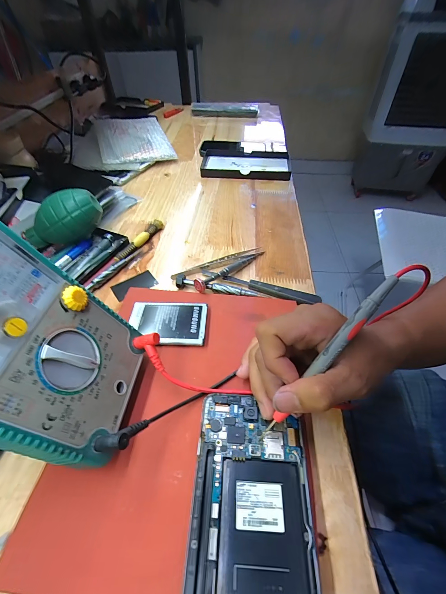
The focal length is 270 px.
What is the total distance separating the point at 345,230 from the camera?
1.68m

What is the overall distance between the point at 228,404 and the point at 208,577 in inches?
3.96

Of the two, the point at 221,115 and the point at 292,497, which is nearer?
the point at 292,497

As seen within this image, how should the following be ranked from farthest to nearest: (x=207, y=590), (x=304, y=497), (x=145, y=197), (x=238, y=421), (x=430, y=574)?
(x=145, y=197), (x=430, y=574), (x=238, y=421), (x=304, y=497), (x=207, y=590)

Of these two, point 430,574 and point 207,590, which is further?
point 430,574

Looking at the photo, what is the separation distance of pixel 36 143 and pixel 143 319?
653mm

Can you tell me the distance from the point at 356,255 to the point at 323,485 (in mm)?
1713

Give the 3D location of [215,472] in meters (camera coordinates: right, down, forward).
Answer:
(-0.005, 0.124, 0.192)

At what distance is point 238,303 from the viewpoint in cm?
30.6

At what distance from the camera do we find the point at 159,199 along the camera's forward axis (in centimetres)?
48.3

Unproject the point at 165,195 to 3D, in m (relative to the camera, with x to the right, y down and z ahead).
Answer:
(-0.103, -0.183, 0.491)

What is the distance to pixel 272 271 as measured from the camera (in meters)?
0.35

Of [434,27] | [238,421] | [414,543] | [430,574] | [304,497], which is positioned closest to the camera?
[304,497]

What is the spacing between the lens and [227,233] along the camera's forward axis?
16.11 inches

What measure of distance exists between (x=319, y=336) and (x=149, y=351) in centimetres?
13.4

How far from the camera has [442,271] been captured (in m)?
1.06

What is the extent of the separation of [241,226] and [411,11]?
2.04 metres

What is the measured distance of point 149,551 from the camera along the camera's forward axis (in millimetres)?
167

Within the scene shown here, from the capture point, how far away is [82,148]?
57.9cm

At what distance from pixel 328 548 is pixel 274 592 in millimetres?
43

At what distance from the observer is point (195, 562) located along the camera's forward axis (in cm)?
16.1

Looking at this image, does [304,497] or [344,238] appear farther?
[344,238]

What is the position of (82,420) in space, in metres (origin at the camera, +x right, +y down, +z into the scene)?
(-0.092, 0.080, 0.176)
